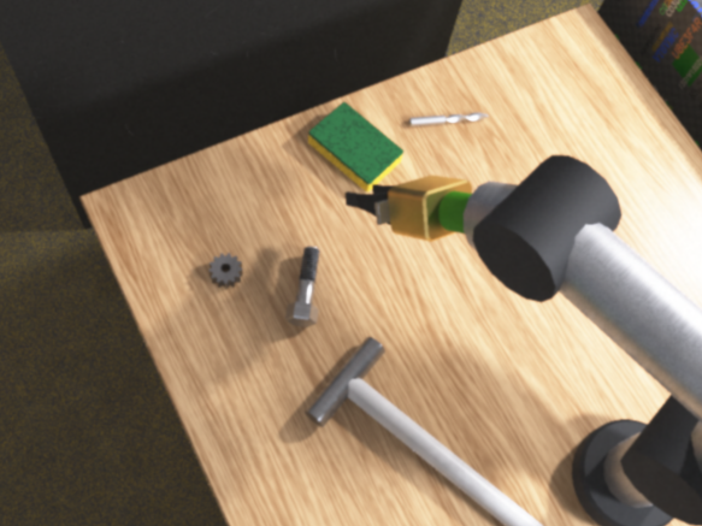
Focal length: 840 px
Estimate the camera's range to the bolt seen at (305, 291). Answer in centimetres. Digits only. 96.5
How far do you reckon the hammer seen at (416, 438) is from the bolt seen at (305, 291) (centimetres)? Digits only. 20.6
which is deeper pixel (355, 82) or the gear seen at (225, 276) pixel (355, 82)
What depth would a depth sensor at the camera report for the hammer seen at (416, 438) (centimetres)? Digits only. 91.2
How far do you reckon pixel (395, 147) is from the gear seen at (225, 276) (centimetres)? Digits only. 26.7
